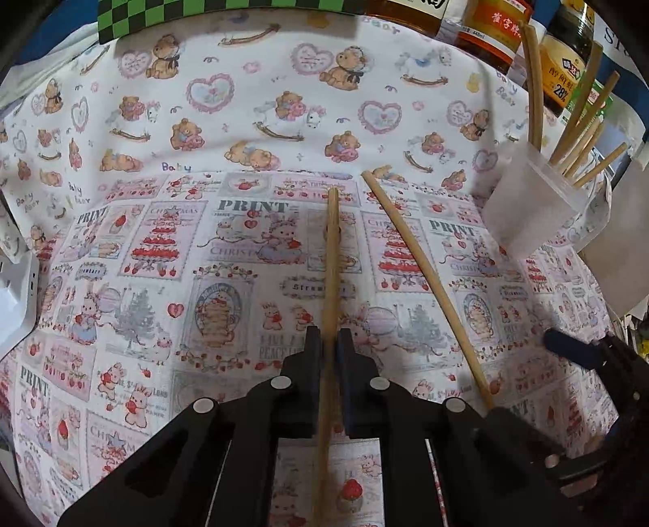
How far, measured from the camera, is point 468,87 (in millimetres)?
136

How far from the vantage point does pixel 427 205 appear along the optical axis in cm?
21.3

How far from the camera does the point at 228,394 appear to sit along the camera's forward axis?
105 mm

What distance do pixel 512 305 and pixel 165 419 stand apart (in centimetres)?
25.4

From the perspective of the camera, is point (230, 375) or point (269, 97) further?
point (269, 97)

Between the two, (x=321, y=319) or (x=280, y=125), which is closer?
(x=321, y=319)

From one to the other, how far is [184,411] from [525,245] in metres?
0.28

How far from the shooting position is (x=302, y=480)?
0.09 meters

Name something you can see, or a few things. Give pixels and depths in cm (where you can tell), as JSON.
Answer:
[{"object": "wooden chopstick", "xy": [332, 259], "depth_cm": 15.9}, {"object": "frosted plastic cup", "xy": [527, 202], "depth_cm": 16.0}, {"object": "green checkered box", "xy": [223, 3]}]

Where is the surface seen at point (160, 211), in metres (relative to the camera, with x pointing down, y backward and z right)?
(-0.046, -0.161, -0.127)

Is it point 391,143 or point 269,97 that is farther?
point 391,143

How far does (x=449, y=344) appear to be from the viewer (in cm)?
13.8

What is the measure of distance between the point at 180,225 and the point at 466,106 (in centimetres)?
24.9

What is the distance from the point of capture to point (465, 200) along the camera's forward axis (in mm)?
235

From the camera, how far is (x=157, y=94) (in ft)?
0.39

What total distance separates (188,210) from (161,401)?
135mm

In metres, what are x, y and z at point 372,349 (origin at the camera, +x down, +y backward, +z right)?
(0.043, -0.131, 0.027)

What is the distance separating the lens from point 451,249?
0.19 m
